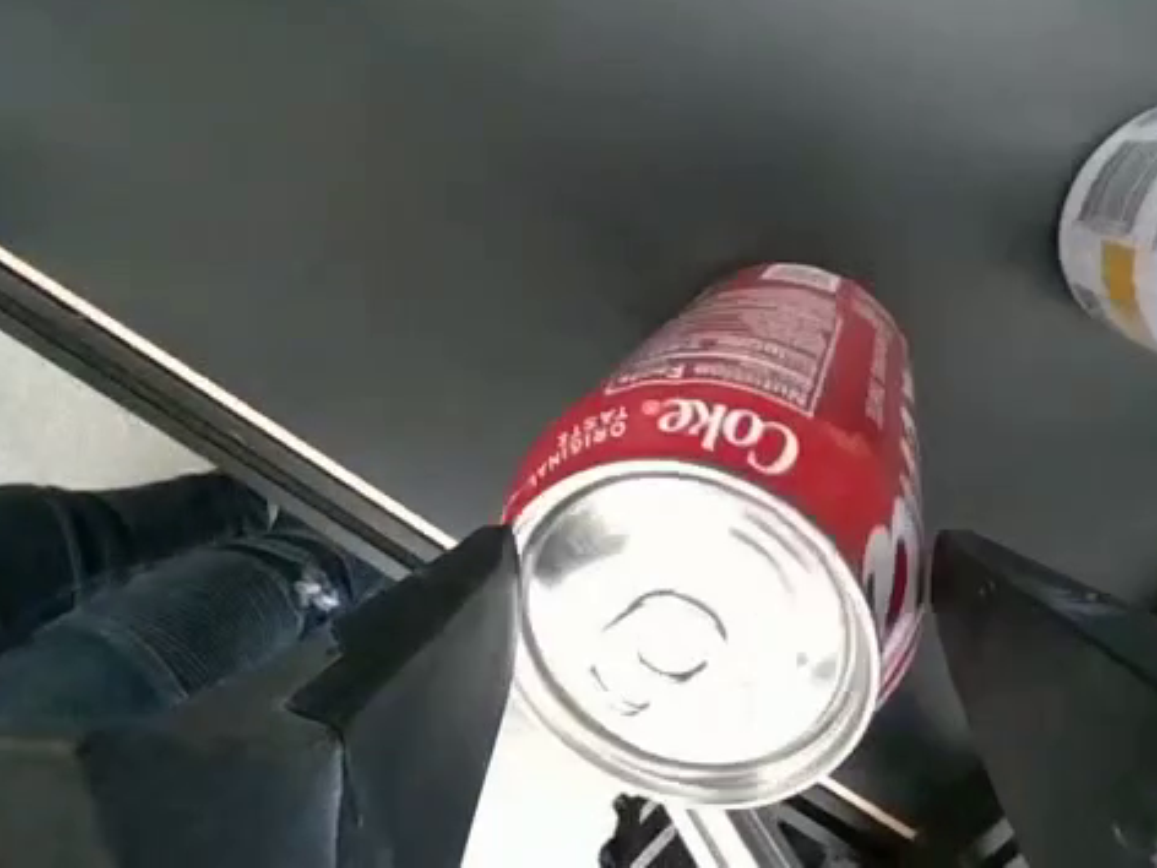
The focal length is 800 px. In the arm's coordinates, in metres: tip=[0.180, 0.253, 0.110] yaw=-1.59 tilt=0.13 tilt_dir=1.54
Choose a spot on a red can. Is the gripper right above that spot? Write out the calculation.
Red can: pixel (712, 574)
Going straight down, the gripper lands at: (727, 567)
Gap right in the image ≈ -0.002 m
Gap up in the image ≈ 0.003 m
Image right, in the arm's axes = (cos(yaw), sin(yaw)) = (cos(-1.59), sin(-1.59)) = (-0.019, -1.000)
Image up, in the arm's axes = (-sin(yaw), cos(yaw)) = (1.000, -0.019)
Move = gap right × image right + gap up × image up = -0.002 × (-0.019, -1.000) + 0.003 × (1.000, -0.019) = (0.003, 0.002) m
Goal = tip + move = (0.180, 0.253) + (0.003, 0.002) = (0.183, 0.255) m
Distance to move = √(0.003² + 0.002²) = 0.004 m
Lined up (within 0.02 m)? 0.004 < 0.02, so yes
